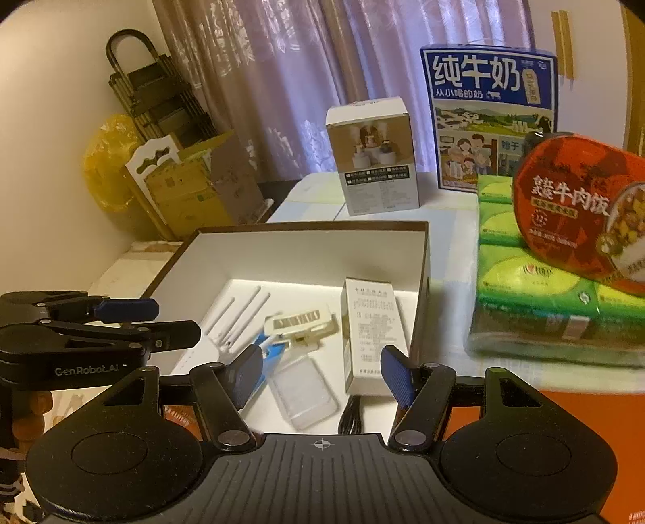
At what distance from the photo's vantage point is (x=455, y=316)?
1.145 ft

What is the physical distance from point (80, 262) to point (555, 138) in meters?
1.786

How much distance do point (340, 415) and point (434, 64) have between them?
0.521m

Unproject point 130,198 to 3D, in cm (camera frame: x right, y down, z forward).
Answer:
(-94.6, -39.5, 123.3)

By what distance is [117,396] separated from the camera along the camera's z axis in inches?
2.58

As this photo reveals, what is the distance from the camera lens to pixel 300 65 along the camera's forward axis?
1.226 m

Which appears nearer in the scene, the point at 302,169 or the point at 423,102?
the point at 423,102

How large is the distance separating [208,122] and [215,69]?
0.378 meters

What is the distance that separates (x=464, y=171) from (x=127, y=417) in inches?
22.81

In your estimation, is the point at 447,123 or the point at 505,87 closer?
the point at 505,87

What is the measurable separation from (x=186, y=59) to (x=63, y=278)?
4.789 ft

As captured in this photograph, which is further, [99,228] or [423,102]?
[99,228]

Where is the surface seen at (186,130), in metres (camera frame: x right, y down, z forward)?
(-0.831, -0.909, 1.557)

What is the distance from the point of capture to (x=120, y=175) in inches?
44.52

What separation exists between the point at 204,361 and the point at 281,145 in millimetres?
1570

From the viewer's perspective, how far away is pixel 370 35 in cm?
98.0

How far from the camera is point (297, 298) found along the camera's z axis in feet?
1.452

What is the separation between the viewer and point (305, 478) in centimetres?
4.6

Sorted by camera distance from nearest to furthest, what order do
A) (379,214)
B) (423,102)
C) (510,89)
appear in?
(510,89) → (379,214) → (423,102)

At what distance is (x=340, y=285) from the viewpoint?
16.98 inches

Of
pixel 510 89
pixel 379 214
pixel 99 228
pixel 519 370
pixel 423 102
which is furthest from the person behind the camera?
pixel 99 228

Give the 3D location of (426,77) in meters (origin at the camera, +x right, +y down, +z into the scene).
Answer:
(0.172, -0.332, 0.394)

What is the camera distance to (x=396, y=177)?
0.482 meters
